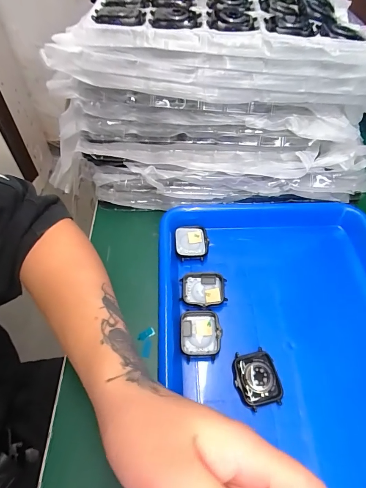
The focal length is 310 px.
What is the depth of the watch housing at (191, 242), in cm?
35.5
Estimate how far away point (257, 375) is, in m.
0.27
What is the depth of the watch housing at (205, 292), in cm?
32.1
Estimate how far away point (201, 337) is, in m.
0.29
